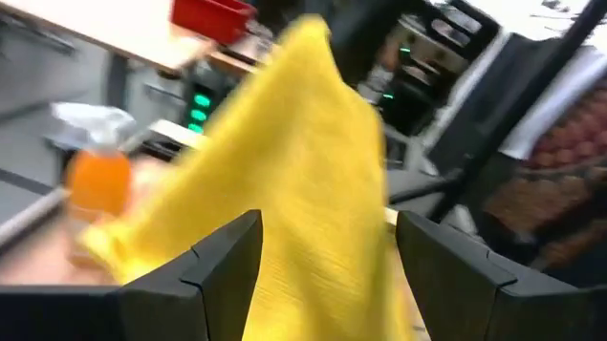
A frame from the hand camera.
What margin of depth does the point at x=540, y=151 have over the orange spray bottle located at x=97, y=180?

The range offset of the point at x=540, y=151 beyond the orange spray bottle located at x=97, y=180 is 2.12 m.

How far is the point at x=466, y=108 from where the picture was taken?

The point at x=466, y=108 is at a depth of 3.21 m.

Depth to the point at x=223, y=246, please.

Seen from the camera, the point at x=223, y=246 lies at a depth of 0.07 m.

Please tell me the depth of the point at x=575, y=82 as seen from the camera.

The distance between the camera and the point at x=575, y=82 comes out to 2.42 m.

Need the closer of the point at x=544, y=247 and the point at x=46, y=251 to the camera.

Of the two, the point at x=544, y=247 and the point at x=46, y=251, the one nearest the camera is the point at x=46, y=251.

